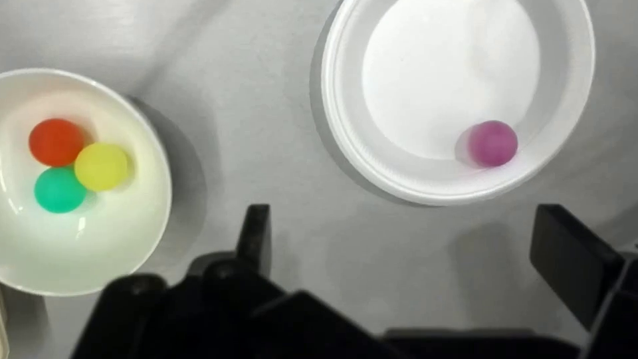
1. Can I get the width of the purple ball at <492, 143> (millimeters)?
42 mm
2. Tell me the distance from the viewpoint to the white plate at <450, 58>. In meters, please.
0.425 m
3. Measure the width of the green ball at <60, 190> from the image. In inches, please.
1.4 in
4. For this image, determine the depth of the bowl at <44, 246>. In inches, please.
16.2 in
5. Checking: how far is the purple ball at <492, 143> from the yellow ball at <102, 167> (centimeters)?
32.7 cm
